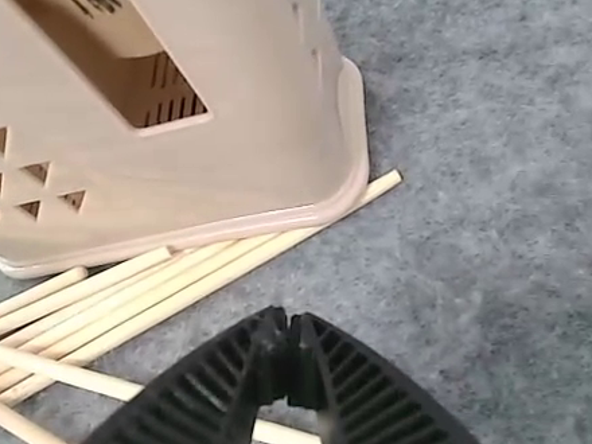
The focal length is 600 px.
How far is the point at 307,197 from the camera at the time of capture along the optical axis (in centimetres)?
18.0

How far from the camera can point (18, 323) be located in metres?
0.220

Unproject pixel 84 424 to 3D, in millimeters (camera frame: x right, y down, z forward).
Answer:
(-67, 64, 197)

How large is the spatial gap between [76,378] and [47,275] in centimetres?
4.8

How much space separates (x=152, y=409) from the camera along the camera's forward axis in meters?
0.097

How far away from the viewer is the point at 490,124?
0.195 metres

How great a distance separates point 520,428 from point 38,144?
142 mm

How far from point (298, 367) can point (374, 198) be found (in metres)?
0.088

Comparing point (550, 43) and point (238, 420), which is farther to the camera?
point (550, 43)

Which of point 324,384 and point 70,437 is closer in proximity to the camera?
point 324,384

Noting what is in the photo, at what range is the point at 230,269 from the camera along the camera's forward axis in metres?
0.201

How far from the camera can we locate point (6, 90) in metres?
0.139

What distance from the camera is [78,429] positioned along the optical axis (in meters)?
0.197

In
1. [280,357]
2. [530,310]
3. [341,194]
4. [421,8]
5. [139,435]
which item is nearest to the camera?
[139,435]

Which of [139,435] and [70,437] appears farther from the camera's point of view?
[70,437]

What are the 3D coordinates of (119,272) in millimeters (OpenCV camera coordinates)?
(-61, 17, 214)

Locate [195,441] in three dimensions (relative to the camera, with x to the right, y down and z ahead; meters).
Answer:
(-0.015, 0.032, 0.091)

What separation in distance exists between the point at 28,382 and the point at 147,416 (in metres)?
0.132

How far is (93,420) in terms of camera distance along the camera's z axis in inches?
7.73

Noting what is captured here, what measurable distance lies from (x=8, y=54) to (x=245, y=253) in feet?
0.311

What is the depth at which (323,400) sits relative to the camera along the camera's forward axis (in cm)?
10.6

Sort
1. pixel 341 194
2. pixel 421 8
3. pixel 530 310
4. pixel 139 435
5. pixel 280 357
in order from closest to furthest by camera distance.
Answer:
pixel 139 435 → pixel 280 357 → pixel 530 310 → pixel 341 194 → pixel 421 8
